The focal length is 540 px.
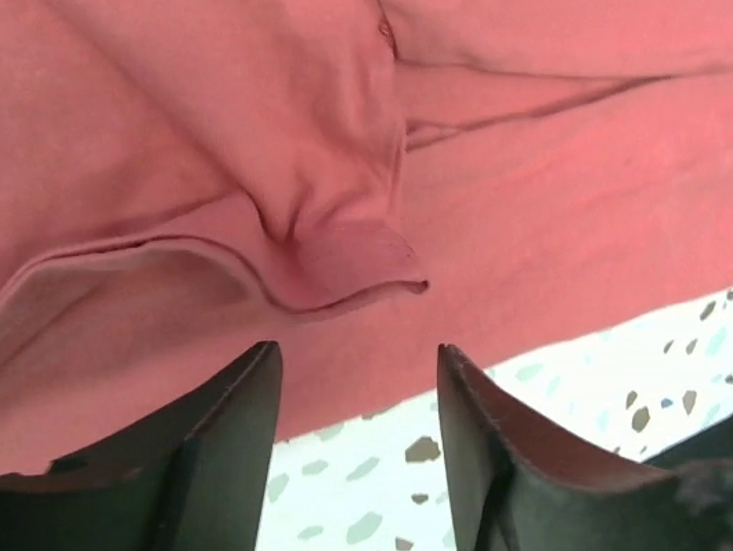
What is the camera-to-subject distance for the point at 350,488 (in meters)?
0.25

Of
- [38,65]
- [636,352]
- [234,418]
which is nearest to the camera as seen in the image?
[234,418]

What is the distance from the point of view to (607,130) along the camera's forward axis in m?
0.23

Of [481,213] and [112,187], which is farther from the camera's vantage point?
[481,213]

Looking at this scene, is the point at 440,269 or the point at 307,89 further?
the point at 440,269

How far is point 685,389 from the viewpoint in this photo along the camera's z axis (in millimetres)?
321

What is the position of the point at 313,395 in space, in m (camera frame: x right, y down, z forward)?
(-0.021, 0.048, 0.221)

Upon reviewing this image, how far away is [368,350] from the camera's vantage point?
8.78 inches

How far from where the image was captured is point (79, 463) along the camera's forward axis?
7.3cm

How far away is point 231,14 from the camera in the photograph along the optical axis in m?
0.16

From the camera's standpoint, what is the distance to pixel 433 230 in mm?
214

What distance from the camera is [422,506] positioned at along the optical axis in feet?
0.88

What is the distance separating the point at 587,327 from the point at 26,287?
0.779ft

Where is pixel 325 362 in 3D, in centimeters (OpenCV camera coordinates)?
(-1.6, 3.4, 21.7)

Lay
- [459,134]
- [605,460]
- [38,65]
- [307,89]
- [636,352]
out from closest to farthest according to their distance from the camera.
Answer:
[605,460]
[38,65]
[307,89]
[459,134]
[636,352]

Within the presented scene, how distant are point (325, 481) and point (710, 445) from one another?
0.27m

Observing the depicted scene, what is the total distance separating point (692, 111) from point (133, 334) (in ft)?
0.85

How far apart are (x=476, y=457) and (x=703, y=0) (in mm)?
241

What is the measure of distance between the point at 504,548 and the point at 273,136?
14.5 centimetres

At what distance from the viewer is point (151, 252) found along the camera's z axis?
172mm

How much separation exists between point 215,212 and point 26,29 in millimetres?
69

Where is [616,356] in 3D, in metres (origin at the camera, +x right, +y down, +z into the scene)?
(0.134, 0.044, 0.285)
